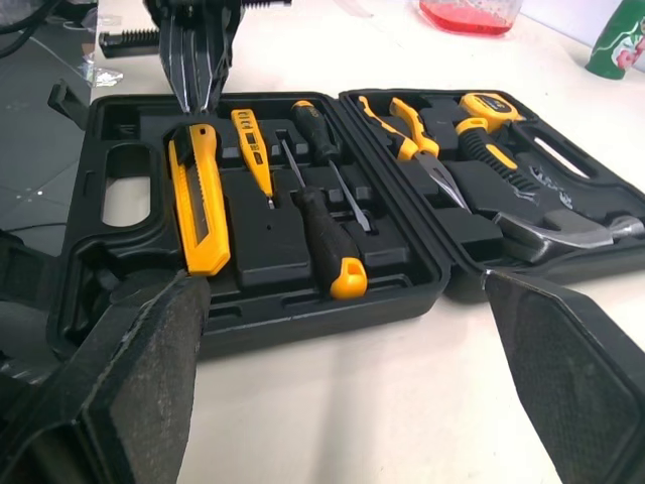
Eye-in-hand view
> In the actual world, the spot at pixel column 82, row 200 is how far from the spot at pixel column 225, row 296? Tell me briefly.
My estimate is 3.9 inches.
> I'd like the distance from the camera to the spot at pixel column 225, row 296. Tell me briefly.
Maybe 7.9 inches.
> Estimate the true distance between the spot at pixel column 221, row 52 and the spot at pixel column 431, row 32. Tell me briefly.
They're about 20.3 inches apart.
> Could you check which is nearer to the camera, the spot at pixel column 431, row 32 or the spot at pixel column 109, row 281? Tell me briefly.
The spot at pixel column 109, row 281, I think.
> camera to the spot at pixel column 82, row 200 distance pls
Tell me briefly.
The depth is 8.5 inches.
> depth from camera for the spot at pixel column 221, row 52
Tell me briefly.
8.6 inches from the camera.
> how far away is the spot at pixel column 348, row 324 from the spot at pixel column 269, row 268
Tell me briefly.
My estimate is 2.0 inches.
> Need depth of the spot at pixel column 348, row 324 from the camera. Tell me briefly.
It's 7.6 inches away.
